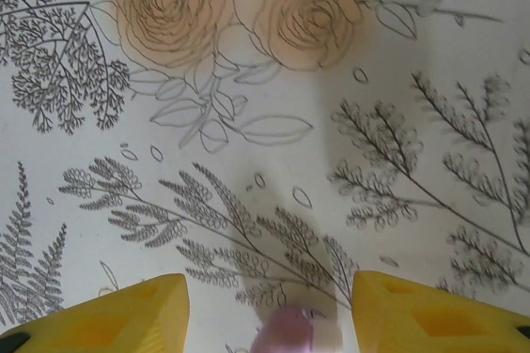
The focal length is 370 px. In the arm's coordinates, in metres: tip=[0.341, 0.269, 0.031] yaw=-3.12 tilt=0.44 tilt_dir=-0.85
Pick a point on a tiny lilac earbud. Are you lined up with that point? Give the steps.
Tiny lilac earbud: at (297, 334)
Going straight down, the gripper lands at: (285, 264)
Error right in the image ~ 0.005 m
Error up in the image ~ -0.015 m
Image right, in the arm's axes = (cos(yaw), sin(yaw)) = (cos(-3.12), sin(-3.12)) = (-1.000, -0.022)
Image up, in the arm's axes = (-sin(yaw), cos(yaw)) = (0.022, -1.000)
Move = error right * image right + error up * image up = 0.005 * (-1.000, -0.022) + (-0.015) * (0.022, -1.000) = (-0.005, 0.015) m
Target = tip + move = (0.341, 0.269) + (-0.005, 0.015) = (0.336, 0.284) m
Length of the move = sqrt((-0.005)**2 + 0.015**2) = 0.016 m
Lined up (within 0.02 m)? 0.016 < 0.02, so yes
